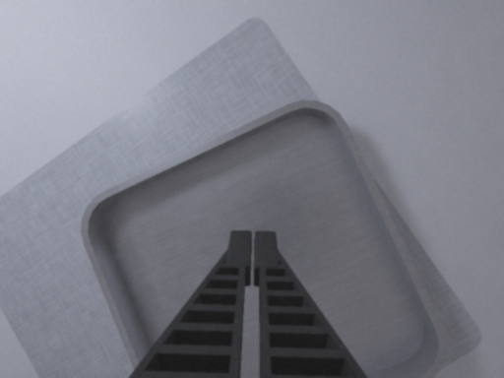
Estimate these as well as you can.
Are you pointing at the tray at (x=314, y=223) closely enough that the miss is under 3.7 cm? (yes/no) No
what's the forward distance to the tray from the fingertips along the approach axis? 10.0 cm forward.
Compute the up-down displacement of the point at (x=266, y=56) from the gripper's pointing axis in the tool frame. About 8.7 cm up.
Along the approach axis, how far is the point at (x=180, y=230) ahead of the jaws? That'd be 10.5 cm.
